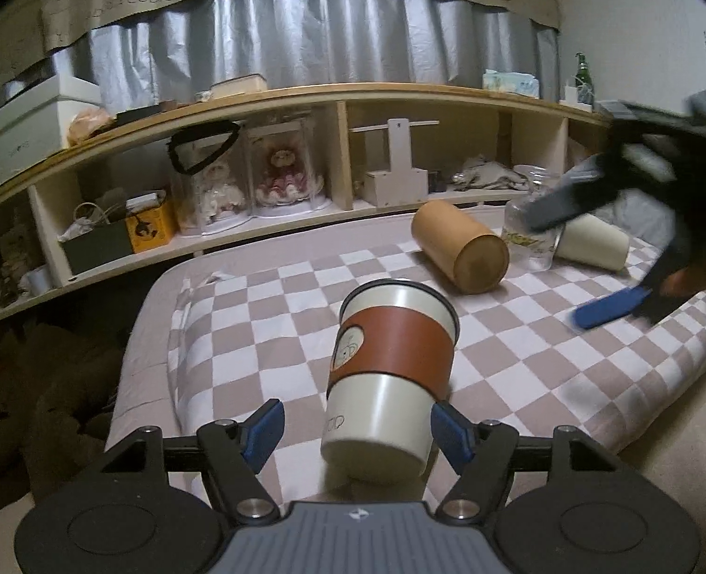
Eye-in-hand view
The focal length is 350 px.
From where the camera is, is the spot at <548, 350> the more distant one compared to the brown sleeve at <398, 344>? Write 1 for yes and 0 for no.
1
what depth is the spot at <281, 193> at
76.2 centimetres
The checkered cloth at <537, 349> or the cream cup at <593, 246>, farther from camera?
The cream cup
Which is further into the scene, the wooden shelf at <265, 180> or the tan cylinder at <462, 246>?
The wooden shelf
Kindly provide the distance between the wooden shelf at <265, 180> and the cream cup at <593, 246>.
67.3 centimetres
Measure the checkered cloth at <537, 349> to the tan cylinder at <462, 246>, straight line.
12.0 centimetres
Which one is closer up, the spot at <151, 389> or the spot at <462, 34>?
The spot at <151, 389>
